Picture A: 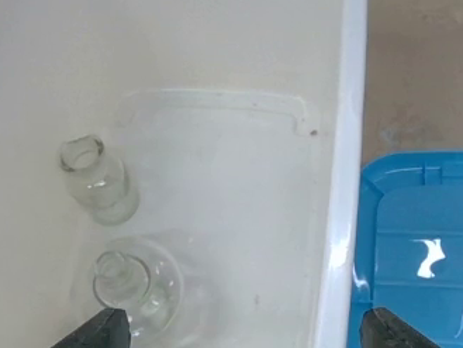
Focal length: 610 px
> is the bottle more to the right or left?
Left.
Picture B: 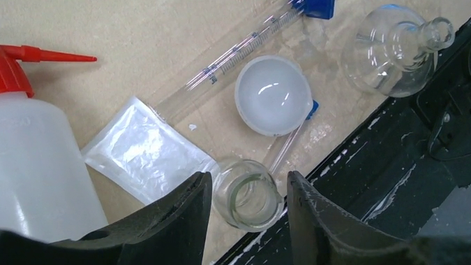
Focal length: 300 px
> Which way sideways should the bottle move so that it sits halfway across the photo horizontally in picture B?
Left.
